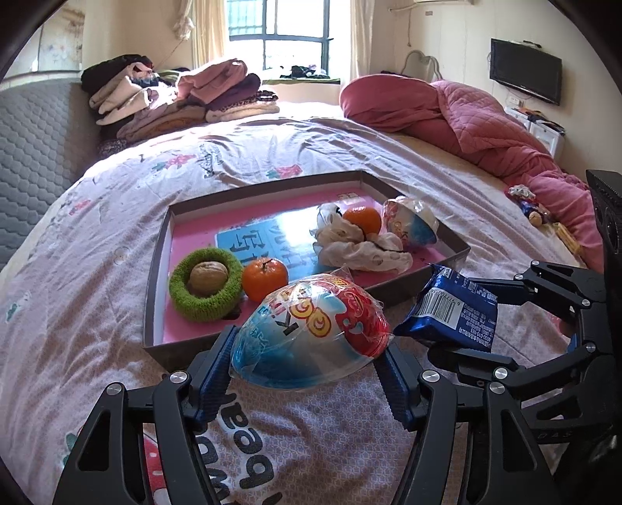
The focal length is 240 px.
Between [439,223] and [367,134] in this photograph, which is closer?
[439,223]

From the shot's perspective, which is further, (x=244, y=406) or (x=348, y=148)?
(x=348, y=148)

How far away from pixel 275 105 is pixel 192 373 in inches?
52.25

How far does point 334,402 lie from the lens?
136mm

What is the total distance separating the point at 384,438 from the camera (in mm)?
117

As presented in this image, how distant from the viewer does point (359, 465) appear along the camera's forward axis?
0.106 m

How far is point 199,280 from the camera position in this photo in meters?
0.186

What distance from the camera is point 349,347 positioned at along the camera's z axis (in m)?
0.085

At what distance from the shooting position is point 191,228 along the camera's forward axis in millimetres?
286

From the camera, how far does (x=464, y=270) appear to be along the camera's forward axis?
229 millimetres

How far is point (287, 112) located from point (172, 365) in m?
1.223

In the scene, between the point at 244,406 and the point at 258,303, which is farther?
the point at 258,303

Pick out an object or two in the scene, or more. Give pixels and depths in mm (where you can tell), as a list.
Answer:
- walnut [208, 277]: 186 mm
- shallow cardboard tray [156, 272]: 196 mm
- green ring [183, 303]
- bed sheet [97, 233]
- wrapped toy egg [311, 330]: 83 mm

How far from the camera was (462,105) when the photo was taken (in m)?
0.571

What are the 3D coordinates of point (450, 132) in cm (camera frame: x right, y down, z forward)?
(47.5, -44.4, 60.1)

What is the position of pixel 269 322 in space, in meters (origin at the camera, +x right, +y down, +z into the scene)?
(-0.014, 0.021, 0.088)

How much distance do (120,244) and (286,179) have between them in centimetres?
25.8

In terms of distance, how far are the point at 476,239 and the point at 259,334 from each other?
1.045ft
